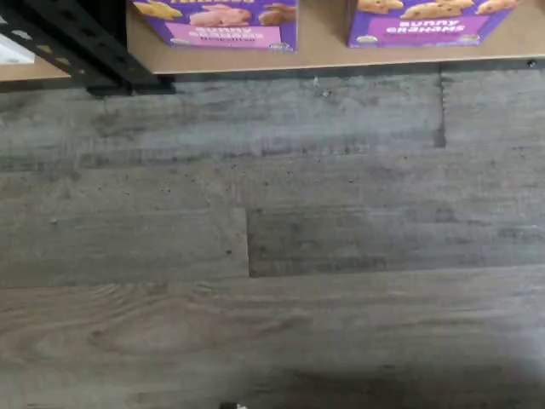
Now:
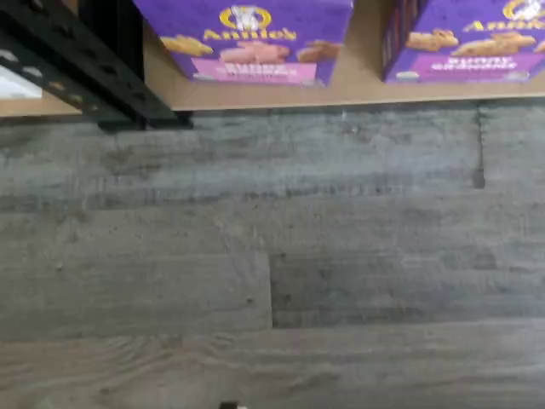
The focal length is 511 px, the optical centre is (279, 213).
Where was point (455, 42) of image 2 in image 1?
[400, 5]
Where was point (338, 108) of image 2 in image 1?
[309, 72]
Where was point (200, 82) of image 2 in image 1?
[178, 47]
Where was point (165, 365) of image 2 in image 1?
[152, 311]
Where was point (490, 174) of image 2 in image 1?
[450, 134]
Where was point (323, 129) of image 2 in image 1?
[296, 93]
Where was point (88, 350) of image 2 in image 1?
[81, 297]
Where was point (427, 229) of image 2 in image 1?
[392, 186]
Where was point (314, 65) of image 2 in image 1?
[277, 28]
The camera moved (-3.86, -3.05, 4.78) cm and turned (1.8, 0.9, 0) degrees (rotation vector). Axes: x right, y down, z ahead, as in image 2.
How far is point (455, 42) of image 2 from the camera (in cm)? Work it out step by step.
In image 1: (400, 5)
Lens distortion: small
Corrected for the turn = (400, 5) rotated by (-1.8, -0.9, 0) degrees = (390, 24)
Shift in x = 390 - 455 = -65 px
Pixels from centre = 390 - 279 = 111 px
Depth = (focal length * move right - pixels from centre * move ahead) / shift = (511 * (-3.86) - 111 * 4.78) / (-65) = (-1972.46 - 530.58) / (-65) = -2503.04 / (-65) = 38.5 cm
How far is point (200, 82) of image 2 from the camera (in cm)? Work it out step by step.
In image 1: (178, 47)
Lens distortion: small
Corrected for the turn = (178, 47) rotated by (-1.8, -0.9, 0) degrees = (171, 64)
Shift in x = 171 - 200 = -29 px
Pixels from centre = 171 - 279 = -108 px
Depth = (focal length * move right - pixels from centre * move ahead) / shift = (511 * (-3.86) - (-108) * 4.78) / (-29) = (-1972.46 - (-516.24)) / (-29) = -1456.22 / (-29) = 50.2 cm
